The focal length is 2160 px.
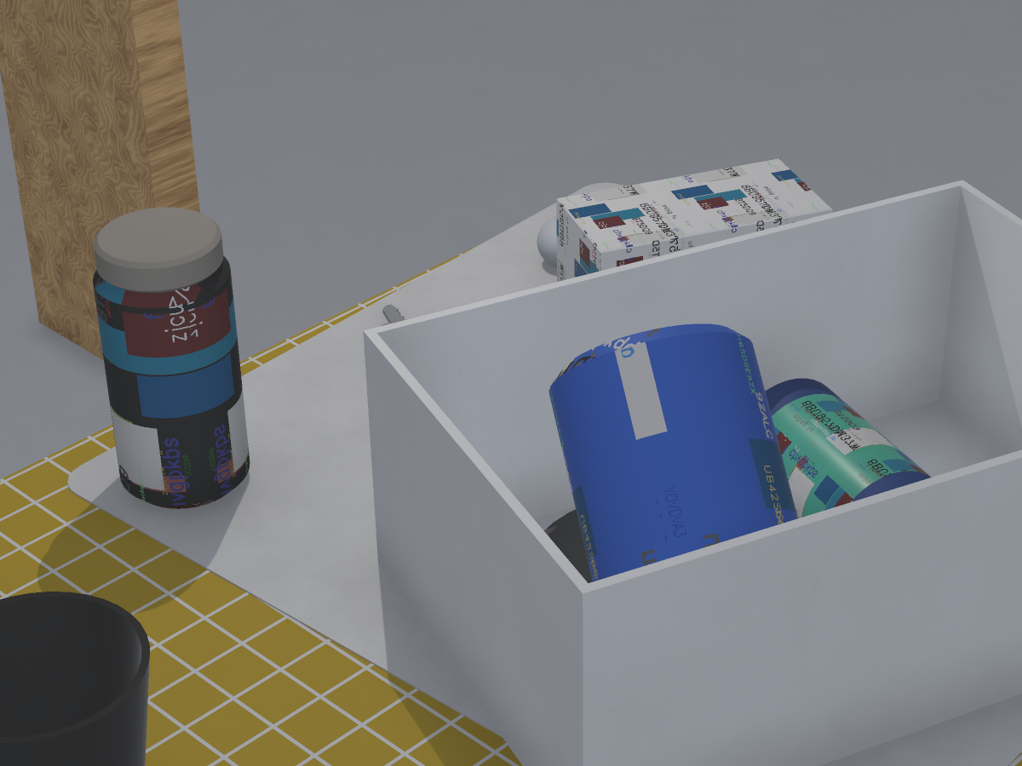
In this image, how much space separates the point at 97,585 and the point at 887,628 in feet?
1.15

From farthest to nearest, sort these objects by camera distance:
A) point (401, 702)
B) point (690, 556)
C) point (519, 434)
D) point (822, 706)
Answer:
point (519, 434) > point (401, 702) > point (822, 706) > point (690, 556)

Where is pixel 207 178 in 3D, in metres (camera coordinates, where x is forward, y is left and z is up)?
(3.194, 0.449, 0.303)

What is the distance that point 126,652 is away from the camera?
0.79 m

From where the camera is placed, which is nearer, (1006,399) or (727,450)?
(727,450)

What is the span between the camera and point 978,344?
39.96 inches

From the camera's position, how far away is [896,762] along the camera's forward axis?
2.763ft

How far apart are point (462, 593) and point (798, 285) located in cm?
23.2

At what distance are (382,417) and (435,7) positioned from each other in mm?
2921

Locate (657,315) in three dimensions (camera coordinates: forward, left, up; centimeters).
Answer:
(95.5, -6.5, 3.0)

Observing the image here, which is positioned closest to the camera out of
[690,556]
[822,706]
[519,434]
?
[690,556]

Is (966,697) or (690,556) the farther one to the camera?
(966,697)

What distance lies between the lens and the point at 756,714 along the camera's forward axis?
81.0 cm

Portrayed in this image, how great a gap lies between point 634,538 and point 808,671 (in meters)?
0.08

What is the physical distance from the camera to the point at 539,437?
0.96 meters

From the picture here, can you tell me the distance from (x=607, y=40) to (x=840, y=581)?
9.455 feet

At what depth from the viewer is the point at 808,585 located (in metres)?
0.79

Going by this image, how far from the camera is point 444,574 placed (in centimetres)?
87.6

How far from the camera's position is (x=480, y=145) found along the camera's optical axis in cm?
327.2

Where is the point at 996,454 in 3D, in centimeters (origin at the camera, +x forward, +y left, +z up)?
(101.7, -22.8, -3.3)

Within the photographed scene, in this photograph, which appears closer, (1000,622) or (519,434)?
(1000,622)

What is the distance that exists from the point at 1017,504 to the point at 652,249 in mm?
293

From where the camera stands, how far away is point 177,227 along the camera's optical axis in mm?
954
